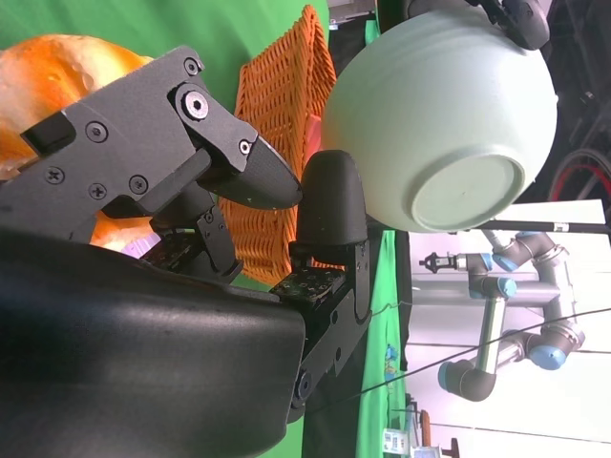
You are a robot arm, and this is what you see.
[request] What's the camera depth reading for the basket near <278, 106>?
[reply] I'd estimate 308 millimeters.
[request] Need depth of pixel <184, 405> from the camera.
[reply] Approximately 73 millimeters.
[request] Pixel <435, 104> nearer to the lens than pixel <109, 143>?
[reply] Nope
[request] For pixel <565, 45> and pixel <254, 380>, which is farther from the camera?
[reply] Pixel <565, 45> is more distant.
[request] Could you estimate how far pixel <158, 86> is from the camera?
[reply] 97 millimeters, roughly.
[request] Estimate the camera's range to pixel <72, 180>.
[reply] Somewhere near 80 millimeters.
